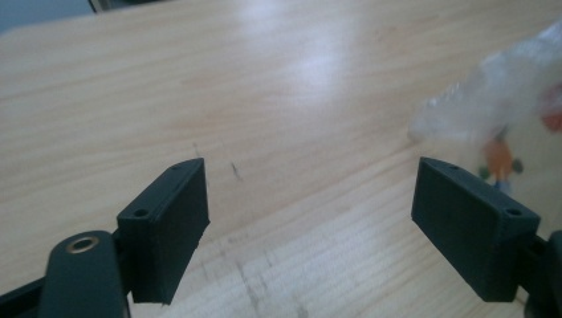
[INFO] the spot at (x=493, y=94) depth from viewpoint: 0.13 m.
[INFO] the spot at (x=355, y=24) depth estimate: 0.34 m.
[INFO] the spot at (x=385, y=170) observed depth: 0.21 m.
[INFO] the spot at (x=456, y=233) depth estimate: 0.08 m.
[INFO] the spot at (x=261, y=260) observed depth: 0.17 m.
